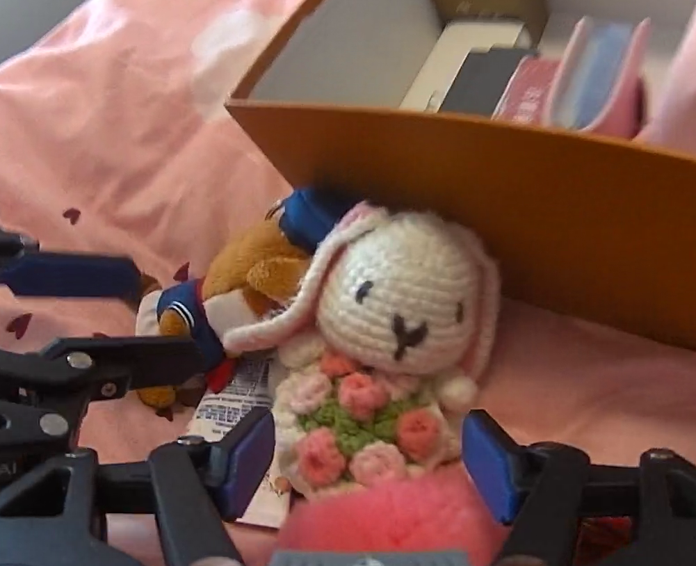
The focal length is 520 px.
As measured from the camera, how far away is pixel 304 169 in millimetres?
218

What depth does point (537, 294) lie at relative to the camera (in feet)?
0.697

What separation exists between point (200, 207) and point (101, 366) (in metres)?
0.153

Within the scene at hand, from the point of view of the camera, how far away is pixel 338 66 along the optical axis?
0.804 feet

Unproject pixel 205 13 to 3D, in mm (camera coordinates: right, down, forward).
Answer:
(-108, -201, 342)

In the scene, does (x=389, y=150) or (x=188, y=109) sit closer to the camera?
(x=389, y=150)

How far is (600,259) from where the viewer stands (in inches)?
6.41

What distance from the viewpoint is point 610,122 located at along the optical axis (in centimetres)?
13.6

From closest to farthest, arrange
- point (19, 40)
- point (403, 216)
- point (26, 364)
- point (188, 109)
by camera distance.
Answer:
point (26, 364) → point (403, 216) → point (188, 109) → point (19, 40)

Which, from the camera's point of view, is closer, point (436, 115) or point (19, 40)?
point (436, 115)

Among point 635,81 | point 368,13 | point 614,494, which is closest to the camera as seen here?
point 614,494

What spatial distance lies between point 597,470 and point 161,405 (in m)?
0.197

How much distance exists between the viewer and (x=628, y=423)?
175mm

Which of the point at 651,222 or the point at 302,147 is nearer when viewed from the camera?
the point at 651,222

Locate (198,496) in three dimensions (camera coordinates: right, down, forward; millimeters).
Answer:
(-24, 34, 76)

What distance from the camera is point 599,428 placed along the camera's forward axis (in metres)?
0.179

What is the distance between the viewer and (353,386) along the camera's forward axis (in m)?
0.175

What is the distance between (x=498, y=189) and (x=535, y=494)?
10.9 cm

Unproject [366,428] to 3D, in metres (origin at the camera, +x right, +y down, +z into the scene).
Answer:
(0.006, 0.049, 0.172)

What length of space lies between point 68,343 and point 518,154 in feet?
0.454

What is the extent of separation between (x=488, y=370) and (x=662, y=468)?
5.35 inches

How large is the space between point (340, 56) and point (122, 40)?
15.7 centimetres

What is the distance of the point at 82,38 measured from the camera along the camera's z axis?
309 mm
